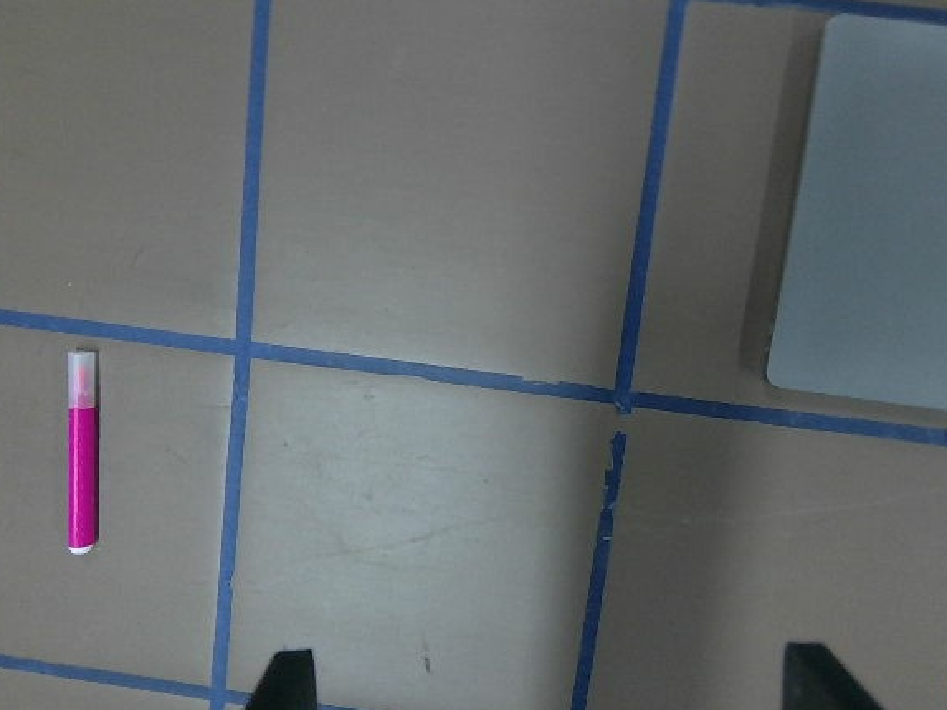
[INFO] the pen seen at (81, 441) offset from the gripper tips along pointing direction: 33 centimetres
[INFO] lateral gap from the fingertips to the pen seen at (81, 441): left: 27 centimetres
